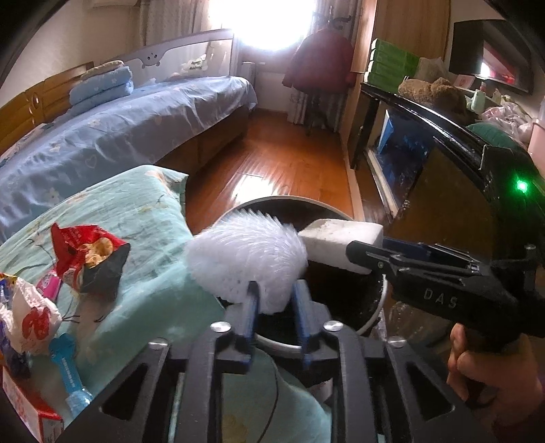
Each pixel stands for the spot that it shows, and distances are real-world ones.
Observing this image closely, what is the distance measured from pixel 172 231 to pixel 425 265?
0.195 metres

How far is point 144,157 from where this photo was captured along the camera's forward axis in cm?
51.2

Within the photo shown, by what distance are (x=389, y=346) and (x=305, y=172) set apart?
127.0 centimetres

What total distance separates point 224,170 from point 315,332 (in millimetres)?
1202

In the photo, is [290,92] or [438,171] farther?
[290,92]

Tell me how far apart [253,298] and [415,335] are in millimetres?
492

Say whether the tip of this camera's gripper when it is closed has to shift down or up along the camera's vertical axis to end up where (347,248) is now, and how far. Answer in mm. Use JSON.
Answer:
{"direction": "up", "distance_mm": 23}

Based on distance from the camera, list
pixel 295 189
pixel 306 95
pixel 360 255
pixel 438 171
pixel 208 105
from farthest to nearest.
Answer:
1. pixel 306 95
2. pixel 295 189
3. pixel 208 105
4. pixel 438 171
5. pixel 360 255

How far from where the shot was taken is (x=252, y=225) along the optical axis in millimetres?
145

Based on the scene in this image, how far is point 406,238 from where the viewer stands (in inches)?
19.73

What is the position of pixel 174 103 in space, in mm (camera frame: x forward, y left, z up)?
(590, 370, 472)

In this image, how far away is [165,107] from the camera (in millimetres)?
549

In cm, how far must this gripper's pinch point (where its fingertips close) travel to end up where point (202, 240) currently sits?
5.9

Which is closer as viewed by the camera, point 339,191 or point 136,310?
point 136,310

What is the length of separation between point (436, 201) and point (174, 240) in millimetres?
512

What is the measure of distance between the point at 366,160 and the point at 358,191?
17.3 cm

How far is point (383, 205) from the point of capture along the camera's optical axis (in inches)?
28.51

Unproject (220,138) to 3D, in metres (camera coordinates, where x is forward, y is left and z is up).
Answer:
(1.081, 0.318, 0.544)

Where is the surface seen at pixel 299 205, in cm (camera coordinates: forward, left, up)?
(25.8, -2.9, 3.4)

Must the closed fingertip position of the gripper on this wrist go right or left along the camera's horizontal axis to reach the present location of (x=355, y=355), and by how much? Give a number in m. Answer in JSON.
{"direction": "right", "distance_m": 0.027}

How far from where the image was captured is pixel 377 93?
2.636ft

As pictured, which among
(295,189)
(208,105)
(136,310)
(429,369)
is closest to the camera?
(429,369)

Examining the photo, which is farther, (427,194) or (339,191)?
(339,191)

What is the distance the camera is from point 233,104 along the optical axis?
1.069 metres

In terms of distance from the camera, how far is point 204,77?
1.239 metres

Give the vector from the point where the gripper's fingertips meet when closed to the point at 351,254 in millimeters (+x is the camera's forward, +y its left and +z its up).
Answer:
(28, -60, 19)

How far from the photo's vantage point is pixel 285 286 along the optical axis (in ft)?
0.385
